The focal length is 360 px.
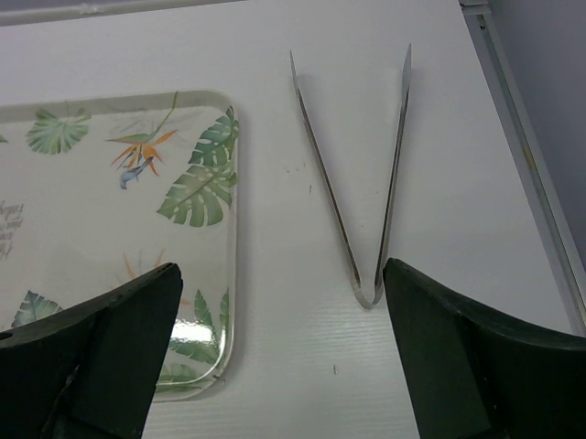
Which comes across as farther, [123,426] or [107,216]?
[107,216]

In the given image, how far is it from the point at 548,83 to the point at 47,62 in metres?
0.575

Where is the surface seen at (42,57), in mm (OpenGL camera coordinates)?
(-311, 204, -442)

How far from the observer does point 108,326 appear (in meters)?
0.091

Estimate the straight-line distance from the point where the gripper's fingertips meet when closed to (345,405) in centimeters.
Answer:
17.3

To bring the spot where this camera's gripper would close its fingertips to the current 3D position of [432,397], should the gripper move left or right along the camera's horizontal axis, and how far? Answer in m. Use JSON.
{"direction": "right", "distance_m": 0.043}

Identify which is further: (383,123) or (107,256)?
(383,123)

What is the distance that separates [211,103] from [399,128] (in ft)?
0.656

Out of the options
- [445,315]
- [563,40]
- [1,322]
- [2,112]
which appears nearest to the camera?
[445,315]

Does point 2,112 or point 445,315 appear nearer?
point 445,315

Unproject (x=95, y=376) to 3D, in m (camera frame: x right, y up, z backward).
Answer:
(-0.047, -0.037, -0.085)

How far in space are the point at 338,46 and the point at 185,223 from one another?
26.8cm

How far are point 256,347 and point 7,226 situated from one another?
271mm

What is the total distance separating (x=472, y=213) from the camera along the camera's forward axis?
0.322 metres

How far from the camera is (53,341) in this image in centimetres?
7.2

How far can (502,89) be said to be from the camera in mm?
393

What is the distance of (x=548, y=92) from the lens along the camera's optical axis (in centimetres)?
37.9

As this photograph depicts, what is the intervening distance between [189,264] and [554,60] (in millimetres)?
416

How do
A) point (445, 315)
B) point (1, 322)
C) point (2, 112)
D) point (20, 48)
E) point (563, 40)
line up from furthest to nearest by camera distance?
point (20, 48)
point (2, 112)
point (563, 40)
point (1, 322)
point (445, 315)

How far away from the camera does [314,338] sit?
289mm

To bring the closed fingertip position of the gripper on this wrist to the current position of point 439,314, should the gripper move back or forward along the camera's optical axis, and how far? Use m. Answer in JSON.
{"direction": "back", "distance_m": 0.056}

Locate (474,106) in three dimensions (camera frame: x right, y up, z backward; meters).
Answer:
(0.185, 0.119, -0.369)

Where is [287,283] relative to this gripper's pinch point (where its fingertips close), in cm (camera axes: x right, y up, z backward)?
(-0.1, -3.3, -16.0)

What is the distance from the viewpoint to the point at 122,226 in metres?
0.337

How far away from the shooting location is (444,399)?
0.297ft

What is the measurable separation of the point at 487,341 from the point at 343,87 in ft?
1.192

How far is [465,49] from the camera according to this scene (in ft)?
1.318
